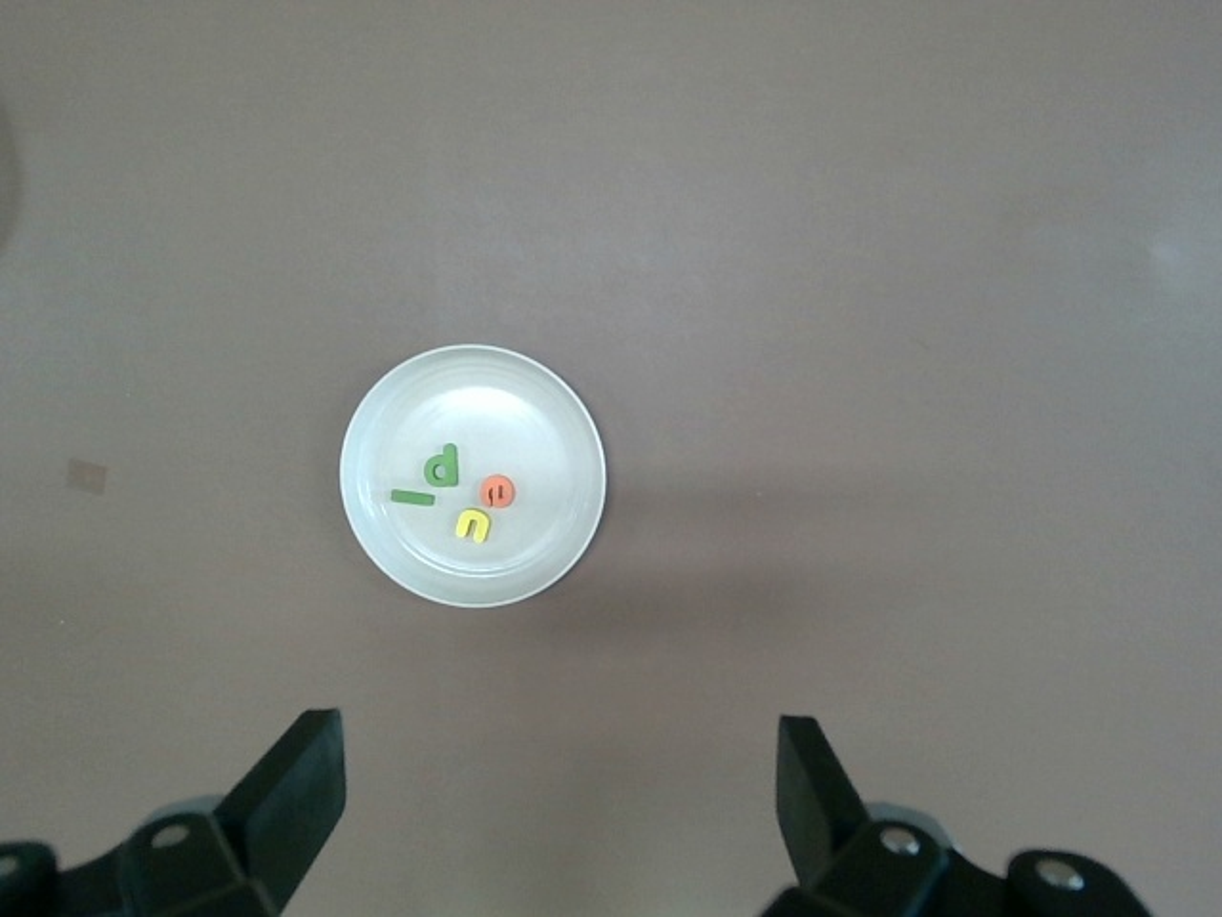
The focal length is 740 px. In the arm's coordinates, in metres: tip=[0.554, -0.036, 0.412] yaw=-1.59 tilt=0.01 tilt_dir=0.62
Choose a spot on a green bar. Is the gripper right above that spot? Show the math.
Green bar: pixel (413, 497)
Where the gripper would land: (599, 485)
Gap right in the picture ≈ -0.145 m
Gap up in the picture ≈ -0.011 m
Picture right, in the arm's axes = (cos(yaw), sin(yaw)) = (cos(-1.59), sin(-1.59)) = (-0.019, -1.000)
Picture up, in the arm's axes = (-sin(yaw), cos(yaw)) = (1.000, -0.019)
Move = gap right * picture right + gap up * picture up = -0.145 * (-0.019, -1.000) + (-0.011) * (1.000, -0.019) = (-0.008, 0.145) m
Target = tip + move = (0.554, -0.036) + (-0.008, 0.145) = (0.546, 0.109) m
Length of the move = sqrt((-0.008)^2 + 0.145^2) = 0.145 m
Lined up (within 0.02 m)? 0.145 >= 0.02, so no
